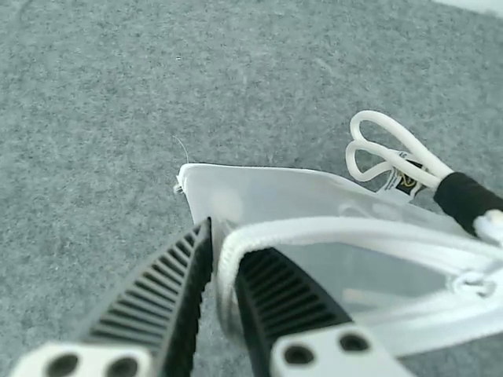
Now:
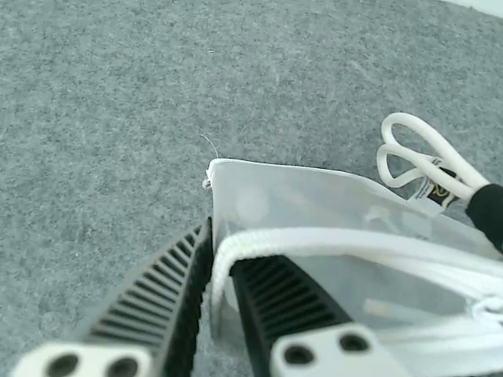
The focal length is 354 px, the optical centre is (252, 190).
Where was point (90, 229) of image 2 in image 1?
[69, 242]
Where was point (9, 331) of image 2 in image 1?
out of view
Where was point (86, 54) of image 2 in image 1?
[54, 70]
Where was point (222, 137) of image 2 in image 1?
[195, 142]
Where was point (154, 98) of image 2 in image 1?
[124, 109]
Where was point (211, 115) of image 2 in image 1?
[182, 121]
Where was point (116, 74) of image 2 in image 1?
[86, 87]
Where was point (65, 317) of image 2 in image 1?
[49, 331]
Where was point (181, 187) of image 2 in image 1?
[156, 194]
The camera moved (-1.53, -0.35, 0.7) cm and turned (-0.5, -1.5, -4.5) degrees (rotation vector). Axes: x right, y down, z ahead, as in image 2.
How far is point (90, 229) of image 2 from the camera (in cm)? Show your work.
Same point in image 1: (69, 242)
Lens distortion: small
Corrected for the turn = (69, 242) rotated by (0.5, 1.5, 4.5) degrees = (77, 224)
Disparity in x = 77 - 90 = -13 px
Pixels from centre = 77 - 252 = -175 px
Depth = (focal length · move right - pixels from centre · move ahead) / disparity = (354 · (-1.53) - (-175) · 0.7) / (-13) = (-541.62 - (-122.5)) / (-13) = -419.12 / (-13) = 32.2 cm
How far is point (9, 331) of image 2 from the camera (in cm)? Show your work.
Same point in image 1: out of view, so can't triangulate
Estimated depth ≈ 28.3 cm
